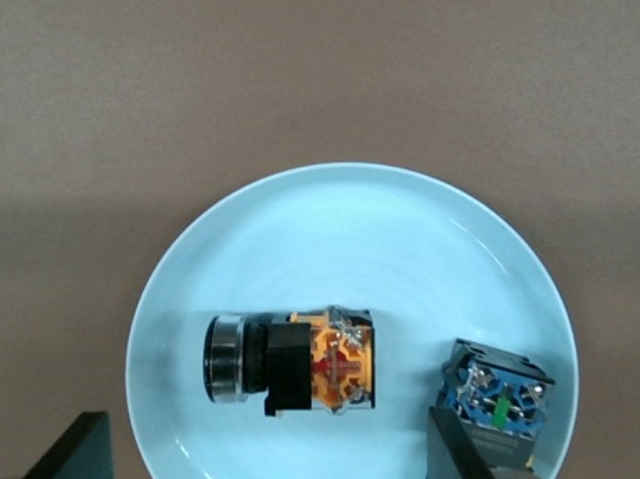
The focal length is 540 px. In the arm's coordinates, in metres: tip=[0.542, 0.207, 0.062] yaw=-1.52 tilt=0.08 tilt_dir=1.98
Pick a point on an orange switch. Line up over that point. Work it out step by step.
Orange switch: pixel (290, 362)
Where the gripper would land: (287, 368)
Error right in the picture ≈ 0.001 m
Error up in the picture ≈ 0.003 m
Picture right, in the arm's axes = (cos(yaw), sin(yaw)) = (cos(-1.52), sin(-1.52)) = (0.051, -0.999)
Picture up, in the arm's axes = (-sin(yaw), cos(yaw)) = (0.999, 0.051)
Move = error right × picture right + error up × picture up = 0.001 × (0.051, -0.999) + 0.003 × (0.999, 0.051) = (0.003, -0.001) m
Target = tip + move = (0.542, 0.207) + (0.003, -0.001) = (0.545, 0.206) m
Length of the move = √(0.003² + (-0.001)²) = 0.003 m
Lined up to begin with (within 0.02 m)? 0.003 < 0.02, so yes
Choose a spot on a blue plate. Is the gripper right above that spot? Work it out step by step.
Blue plate: pixel (273, 226)
Where the gripper would land: (287, 368)
Error right in the picture ≈ -0.008 m
Error up in the picture ≈ 0.050 m
Picture right, in the arm's axes = (cos(yaw), sin(yaw)) = (cos(-1.52), sin(-1.52)) = (0.051, -0.999)
Picture up, in the arm's axes = (-sin(yaw), cos(yaw)) = (0.999, 0.051)
Move = error right × picture right + error up × picture up = -0.008 × (0.051, -0.999) + 0.050 × (0.999, 0.051) = (0.050, 0.011) m
Target = tip + move = (0.542, 0.207) + (0.050, 0.011) = (0.592, 0.218) m
Length of the move = √(0.050² + 0.011²) = 0.051 m
Lined up (within 0.02 m)? 0.051 ≥ 0.02, so no
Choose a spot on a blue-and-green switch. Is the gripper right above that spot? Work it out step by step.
Blue-and-green switch: pixel (495, 389)
Where the gripper would land: (287, 368)
Error right in the picture ≈ 0.080 m
Error up in the picture ≈ -0.010 m
Picture right, in the arm's axes = (cos(yaw), sin(yaw)) = (cos(-1.52), sin(-1.52)) = (0.051, -0.999)
Picture up, in the arm's axes = (-sin(yaw), cos(yaw)) = (0.999, 0.051)
Move = error right × picture right + error up × picture up = 0.080 × (0.051, -0.999) + (-0.010) × (0.999, 0.051) = (-0.006, -0.080) m
Target = tip + move = (0.542, 0.207) + (-0.006, -0.080) = (0.536, 0.127) m
Length of the move = √((-0.006)² + (-0.080)²) = 0.080 m
Lined up (within 0.02 m)? 0.080 ≥ 0.02, so no
